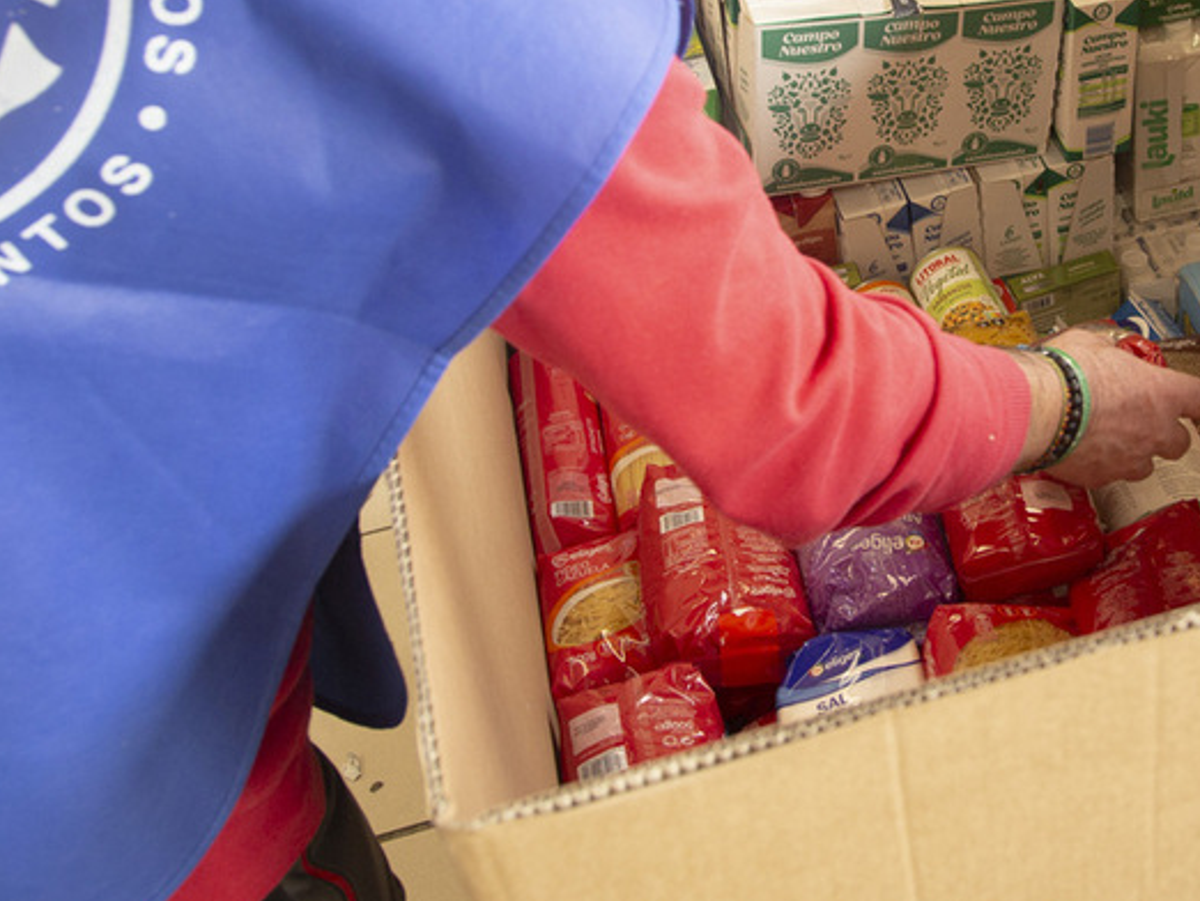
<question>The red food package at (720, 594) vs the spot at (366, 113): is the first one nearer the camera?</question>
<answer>No.</answer>
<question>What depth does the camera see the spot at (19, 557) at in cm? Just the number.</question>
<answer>80.1</answer>
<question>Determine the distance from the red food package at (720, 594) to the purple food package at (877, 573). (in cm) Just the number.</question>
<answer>10.6</answer>
